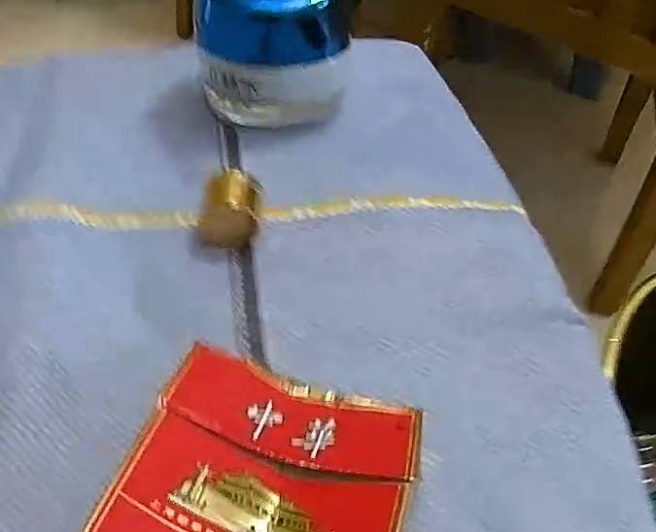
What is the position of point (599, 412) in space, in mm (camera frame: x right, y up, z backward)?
(84, -40, -165)

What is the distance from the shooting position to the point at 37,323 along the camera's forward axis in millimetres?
162

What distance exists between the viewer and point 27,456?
0.133 m

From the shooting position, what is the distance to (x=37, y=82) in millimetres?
250

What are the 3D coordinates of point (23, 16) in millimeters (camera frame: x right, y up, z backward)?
(-738, 694, -1320)

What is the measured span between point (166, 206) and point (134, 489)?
0.119 meters

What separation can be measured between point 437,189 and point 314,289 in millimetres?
71

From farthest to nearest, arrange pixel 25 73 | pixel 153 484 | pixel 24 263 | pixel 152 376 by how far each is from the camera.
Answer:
pixel 25 73, pixel 24 263, pixel 152 376, pixel 153 484

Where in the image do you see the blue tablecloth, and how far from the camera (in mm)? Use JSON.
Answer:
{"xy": [66, 313], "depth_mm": 166}

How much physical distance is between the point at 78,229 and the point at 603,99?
4.493ft

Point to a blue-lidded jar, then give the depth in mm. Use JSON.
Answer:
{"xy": [267, 42], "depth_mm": 213}

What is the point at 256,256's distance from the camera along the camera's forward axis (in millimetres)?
189

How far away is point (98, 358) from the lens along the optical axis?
0.156 meters

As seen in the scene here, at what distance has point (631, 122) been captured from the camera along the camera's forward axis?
1007 millimetres

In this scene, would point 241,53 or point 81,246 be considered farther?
point 241,53

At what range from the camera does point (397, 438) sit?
0.126 metres

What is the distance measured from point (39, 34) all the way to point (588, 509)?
1469 mm

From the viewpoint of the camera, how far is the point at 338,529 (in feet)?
0.338

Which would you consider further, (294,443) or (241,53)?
(241,53)
